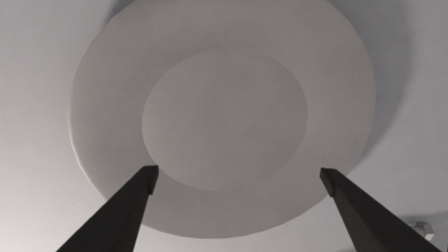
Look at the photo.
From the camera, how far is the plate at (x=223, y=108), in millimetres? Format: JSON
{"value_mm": 263}

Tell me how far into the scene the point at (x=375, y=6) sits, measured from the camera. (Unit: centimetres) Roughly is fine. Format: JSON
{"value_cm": 24}

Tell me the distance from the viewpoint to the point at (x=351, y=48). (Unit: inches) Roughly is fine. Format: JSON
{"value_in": 9}

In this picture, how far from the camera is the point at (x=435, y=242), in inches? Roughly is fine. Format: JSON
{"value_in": 16}

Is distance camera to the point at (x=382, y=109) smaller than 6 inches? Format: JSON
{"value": false}

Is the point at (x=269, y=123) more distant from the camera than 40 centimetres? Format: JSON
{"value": false}

